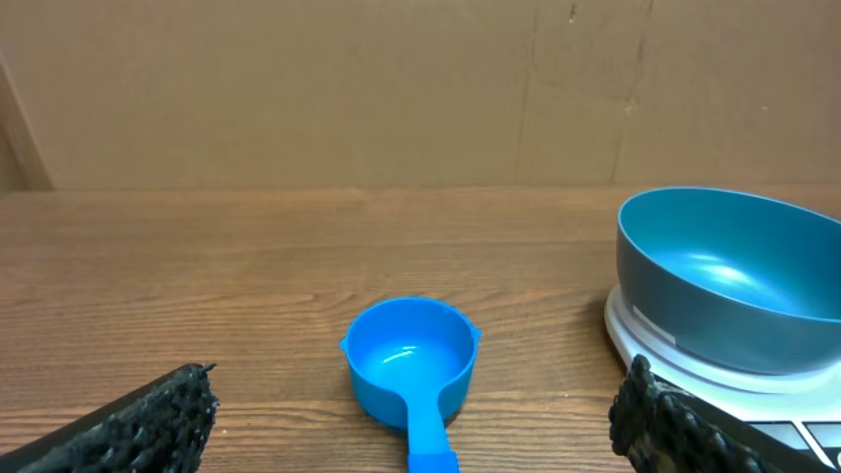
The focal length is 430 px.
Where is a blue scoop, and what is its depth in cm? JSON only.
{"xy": [410, 343], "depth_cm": 33.1}
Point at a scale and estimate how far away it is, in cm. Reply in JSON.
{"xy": [786, 405], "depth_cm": 27.0}
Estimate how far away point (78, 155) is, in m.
0.58
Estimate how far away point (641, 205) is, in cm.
35.1
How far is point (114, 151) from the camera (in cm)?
57.6
